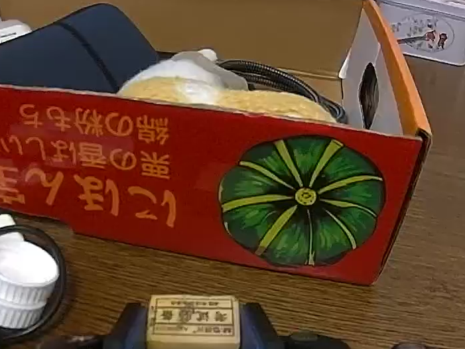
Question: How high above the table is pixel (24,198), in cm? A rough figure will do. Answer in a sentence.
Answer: Its height is 2 centimeters.

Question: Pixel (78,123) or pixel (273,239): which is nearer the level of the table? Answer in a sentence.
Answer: It's pixel (273,239).

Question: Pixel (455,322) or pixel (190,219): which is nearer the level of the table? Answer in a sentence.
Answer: It's pixel (455,322).

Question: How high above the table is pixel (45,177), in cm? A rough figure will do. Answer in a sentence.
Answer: Its height is 3 centimeters.

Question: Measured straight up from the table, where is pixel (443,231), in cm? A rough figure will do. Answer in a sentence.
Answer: It's 0 centimeters up.

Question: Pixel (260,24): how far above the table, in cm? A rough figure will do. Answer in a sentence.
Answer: Its height is 4 centimeters.

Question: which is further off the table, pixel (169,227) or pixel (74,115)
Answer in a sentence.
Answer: Pixel (74,115) is higher.

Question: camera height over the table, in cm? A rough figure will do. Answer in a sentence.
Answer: The camera is at 14 centimeters.

